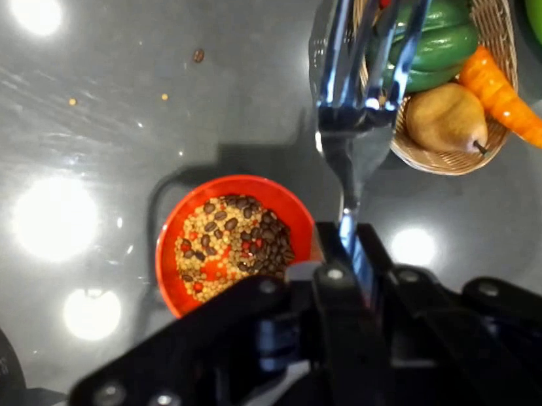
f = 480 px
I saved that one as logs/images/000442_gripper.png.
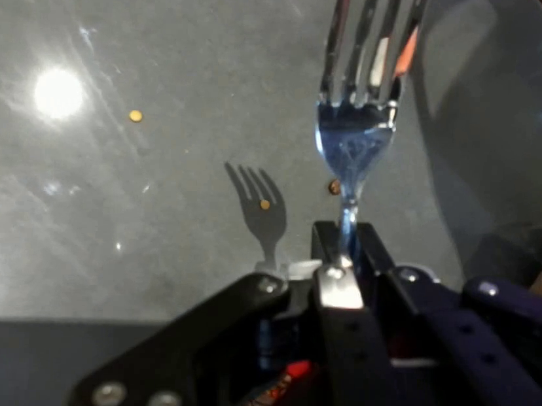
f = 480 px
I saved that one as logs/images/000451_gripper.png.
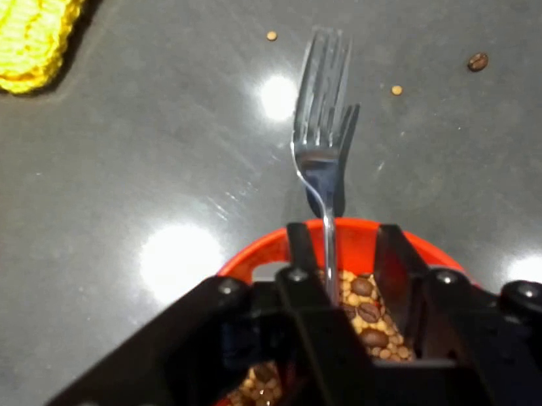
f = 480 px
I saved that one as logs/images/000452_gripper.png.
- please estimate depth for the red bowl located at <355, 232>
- 8 inches.
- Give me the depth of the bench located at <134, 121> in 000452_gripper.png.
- 11 inches.
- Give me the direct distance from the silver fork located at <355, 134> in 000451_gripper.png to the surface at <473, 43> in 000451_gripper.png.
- 11 inches.
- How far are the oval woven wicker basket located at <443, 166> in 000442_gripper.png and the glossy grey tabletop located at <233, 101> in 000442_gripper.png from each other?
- 8 inches.
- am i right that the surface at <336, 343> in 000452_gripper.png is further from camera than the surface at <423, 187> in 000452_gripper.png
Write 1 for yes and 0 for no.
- 0
